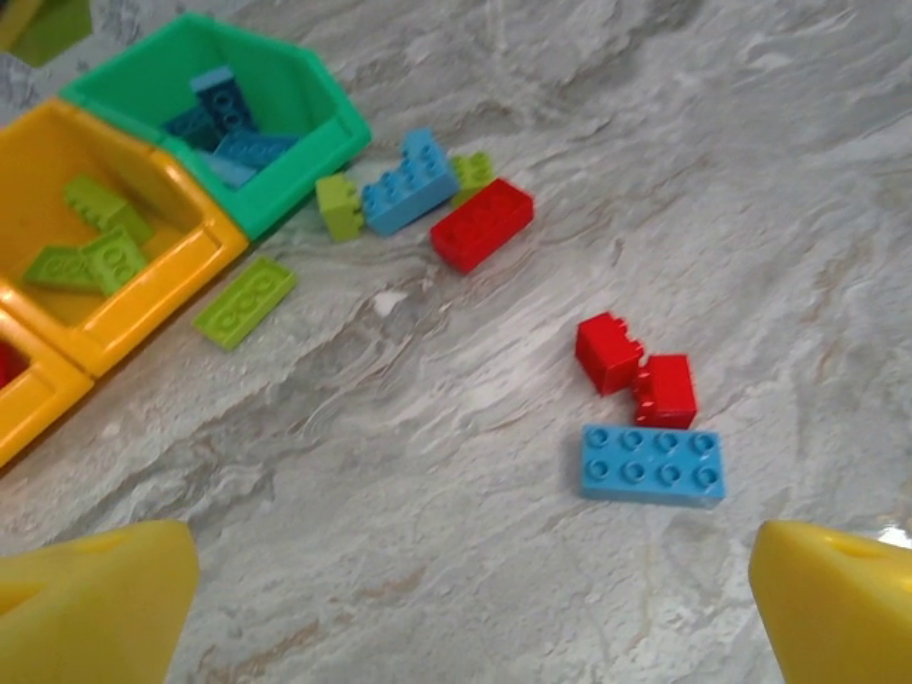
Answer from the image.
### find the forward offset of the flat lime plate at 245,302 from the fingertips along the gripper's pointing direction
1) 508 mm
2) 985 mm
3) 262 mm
3

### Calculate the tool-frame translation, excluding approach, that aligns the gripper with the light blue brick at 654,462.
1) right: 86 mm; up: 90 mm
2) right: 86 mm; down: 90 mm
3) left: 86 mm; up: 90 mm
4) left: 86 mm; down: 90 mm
2

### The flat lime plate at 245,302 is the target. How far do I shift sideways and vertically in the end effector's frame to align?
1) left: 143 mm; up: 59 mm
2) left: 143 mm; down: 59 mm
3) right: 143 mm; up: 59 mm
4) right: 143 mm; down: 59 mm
2

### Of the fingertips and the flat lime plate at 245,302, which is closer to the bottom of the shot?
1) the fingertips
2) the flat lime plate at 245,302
1

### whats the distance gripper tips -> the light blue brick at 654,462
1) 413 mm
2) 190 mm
2

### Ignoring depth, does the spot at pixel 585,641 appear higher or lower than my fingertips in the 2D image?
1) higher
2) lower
2

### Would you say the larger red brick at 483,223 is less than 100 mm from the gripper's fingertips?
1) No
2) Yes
1

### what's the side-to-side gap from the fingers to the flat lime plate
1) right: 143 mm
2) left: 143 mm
2

